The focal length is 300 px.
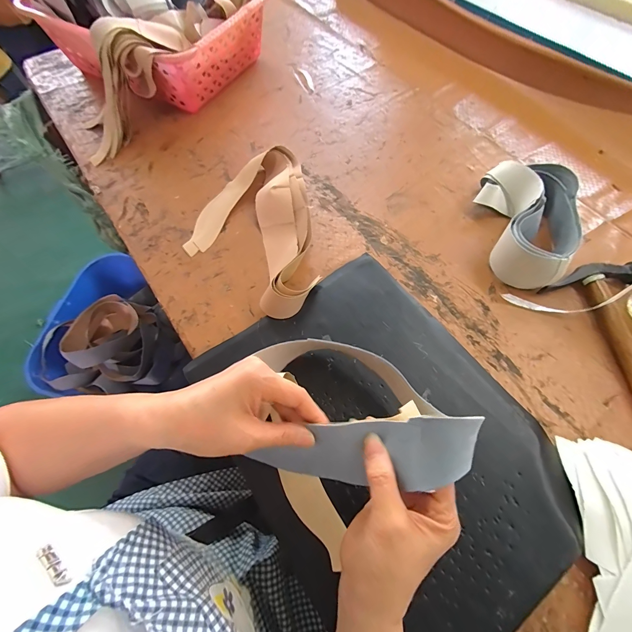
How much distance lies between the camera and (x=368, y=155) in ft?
1.90

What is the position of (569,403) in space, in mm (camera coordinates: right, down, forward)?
(329, 114, 396)

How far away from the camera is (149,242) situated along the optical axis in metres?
0.49

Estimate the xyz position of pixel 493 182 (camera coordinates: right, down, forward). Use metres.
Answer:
(0.298, -0.225, 0.511)

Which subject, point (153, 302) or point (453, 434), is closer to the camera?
point (453, 434)

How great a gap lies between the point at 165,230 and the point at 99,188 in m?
0.17

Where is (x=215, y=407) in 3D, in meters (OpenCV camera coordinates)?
(-0.075, 0.068, 0.226)

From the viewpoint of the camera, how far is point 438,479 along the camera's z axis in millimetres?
230

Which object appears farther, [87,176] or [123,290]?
[123,290]

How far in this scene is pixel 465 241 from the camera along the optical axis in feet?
1.64

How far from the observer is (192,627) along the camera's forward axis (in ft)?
0.65

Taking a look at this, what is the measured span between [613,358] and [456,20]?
793mm

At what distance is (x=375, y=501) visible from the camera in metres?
0.22

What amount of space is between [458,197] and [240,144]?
417 millimetres

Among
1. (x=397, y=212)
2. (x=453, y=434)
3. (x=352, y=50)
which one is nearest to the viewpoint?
(x=453, y=434)

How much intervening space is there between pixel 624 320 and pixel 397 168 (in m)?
0.43

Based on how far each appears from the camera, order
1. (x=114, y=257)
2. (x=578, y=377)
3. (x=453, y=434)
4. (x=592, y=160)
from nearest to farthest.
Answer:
(x=453, y=434)
(x=578, y=377)
(x=592, y=160)
(x=114, y=257)

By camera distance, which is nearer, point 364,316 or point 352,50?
point 364,316

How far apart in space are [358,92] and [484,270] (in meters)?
0.49

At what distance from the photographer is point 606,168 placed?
61.8 centimetres

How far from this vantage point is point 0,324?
1.14m

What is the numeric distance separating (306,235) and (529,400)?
37.5 cm

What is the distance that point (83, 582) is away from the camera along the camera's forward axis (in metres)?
0.18
